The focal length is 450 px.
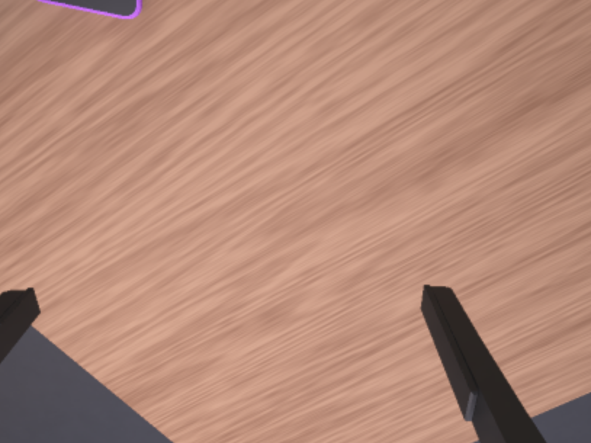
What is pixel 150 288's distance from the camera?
0.431 meters

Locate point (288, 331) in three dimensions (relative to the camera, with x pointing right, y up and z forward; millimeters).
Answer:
(-7, -110, 459)

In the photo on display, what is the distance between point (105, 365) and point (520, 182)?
1.436 feet

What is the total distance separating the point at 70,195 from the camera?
38.5 cm

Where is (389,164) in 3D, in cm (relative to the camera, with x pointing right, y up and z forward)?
(7.9, 4.7, 37.5)

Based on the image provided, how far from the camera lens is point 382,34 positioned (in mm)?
326

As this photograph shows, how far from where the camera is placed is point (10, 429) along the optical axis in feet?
4.817

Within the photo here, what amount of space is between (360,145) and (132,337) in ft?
0.960

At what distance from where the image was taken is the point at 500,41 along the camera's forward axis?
328 millimetres

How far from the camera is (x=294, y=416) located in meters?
0.516

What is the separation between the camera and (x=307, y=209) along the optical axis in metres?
0.394

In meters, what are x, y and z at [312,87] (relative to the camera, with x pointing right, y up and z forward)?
(0.014, 0.103, 0.344)

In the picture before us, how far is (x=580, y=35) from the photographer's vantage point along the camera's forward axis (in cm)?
32.7

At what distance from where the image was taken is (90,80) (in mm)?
341
